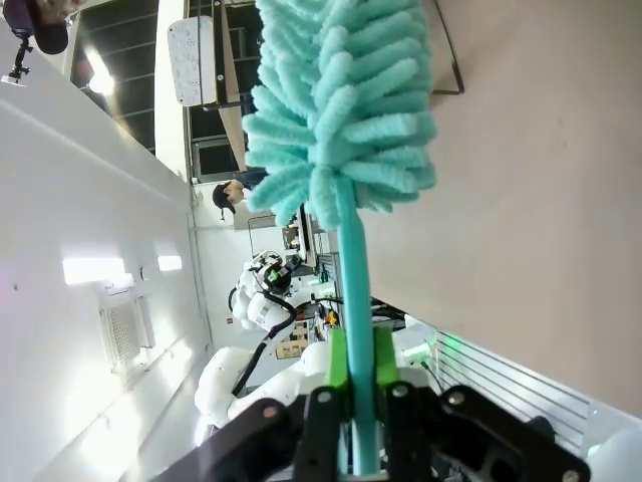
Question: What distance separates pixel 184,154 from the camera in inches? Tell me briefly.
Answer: The distance from the camera to pixel 184,154 is 195.0 inches.

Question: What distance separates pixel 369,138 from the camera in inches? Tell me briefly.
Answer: The distance from the camera to pixel 369,138 is 4.9 inches.

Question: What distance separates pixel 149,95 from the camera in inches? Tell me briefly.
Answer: The distance from the camera to pixel 149,95 is 183.9 inches.

